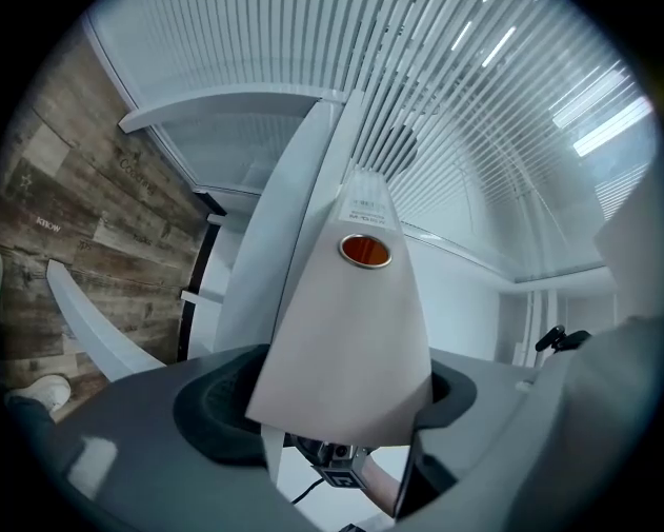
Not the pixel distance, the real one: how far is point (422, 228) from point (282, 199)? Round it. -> 76 centimeters
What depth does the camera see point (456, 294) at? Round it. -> 82 centimeters
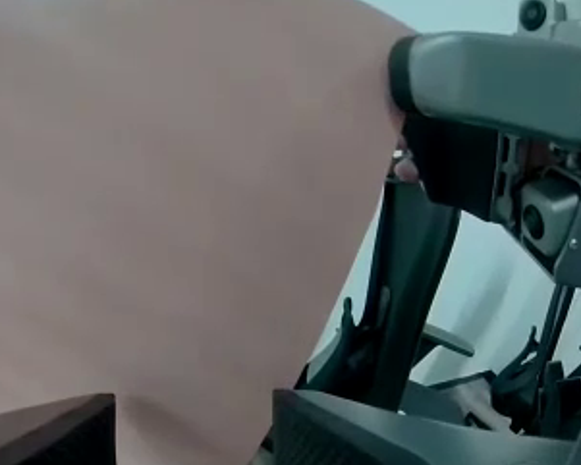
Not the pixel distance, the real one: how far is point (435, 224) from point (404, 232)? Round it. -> 8 centimeters
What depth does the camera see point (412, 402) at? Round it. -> 83 centimeters
